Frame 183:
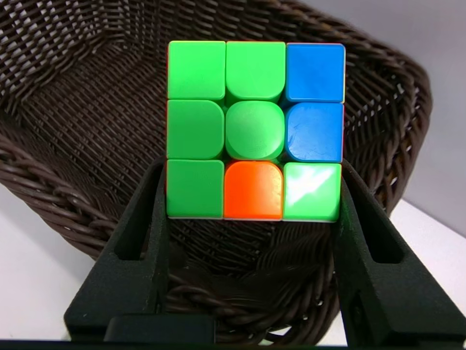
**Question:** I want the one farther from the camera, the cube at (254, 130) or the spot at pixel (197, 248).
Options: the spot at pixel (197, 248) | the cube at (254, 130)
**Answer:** the spot at pixel (197, 248)

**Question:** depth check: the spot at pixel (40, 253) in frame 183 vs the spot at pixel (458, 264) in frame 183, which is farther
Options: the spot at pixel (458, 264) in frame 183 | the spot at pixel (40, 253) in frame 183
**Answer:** the spot at pixel (458, 264) in frame 183

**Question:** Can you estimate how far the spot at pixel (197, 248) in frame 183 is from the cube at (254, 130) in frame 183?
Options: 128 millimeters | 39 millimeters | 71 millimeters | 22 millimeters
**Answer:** 128 millimeters

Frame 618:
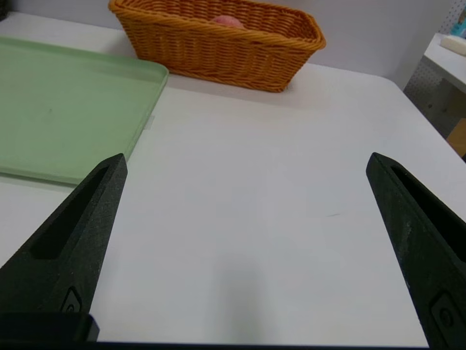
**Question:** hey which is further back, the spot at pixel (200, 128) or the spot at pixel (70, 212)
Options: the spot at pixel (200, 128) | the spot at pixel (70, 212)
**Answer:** the spot at pixel (200, 128)

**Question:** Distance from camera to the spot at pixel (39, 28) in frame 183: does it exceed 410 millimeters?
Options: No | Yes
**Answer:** No

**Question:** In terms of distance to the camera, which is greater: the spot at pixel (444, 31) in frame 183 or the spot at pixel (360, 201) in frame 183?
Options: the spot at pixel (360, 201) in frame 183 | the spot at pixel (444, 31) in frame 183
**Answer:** the spot at pixel (444, 31) in frame 183

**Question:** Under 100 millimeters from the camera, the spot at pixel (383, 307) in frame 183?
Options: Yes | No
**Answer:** Yes

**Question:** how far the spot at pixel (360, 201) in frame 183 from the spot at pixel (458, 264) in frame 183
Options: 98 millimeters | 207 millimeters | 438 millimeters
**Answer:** 207 millimeters

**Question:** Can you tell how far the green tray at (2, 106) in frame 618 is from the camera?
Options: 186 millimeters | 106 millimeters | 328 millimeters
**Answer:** 328 millimeters

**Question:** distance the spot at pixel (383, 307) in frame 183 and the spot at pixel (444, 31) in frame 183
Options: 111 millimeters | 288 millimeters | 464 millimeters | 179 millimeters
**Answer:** 179 millimeters

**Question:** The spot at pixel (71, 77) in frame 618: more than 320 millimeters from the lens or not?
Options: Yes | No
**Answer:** Yes

